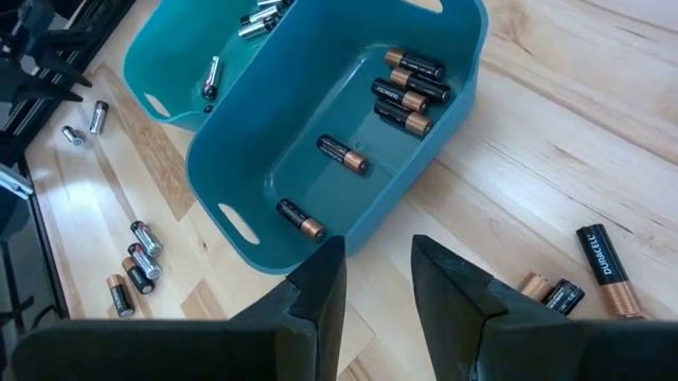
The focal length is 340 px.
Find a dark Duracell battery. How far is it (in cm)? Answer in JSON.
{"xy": [594, 238], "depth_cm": 18.9}
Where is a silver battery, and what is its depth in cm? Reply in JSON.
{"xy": [146, 264], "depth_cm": 34.9}
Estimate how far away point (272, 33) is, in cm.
25.0
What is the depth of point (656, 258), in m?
0.18
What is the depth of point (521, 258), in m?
0.21
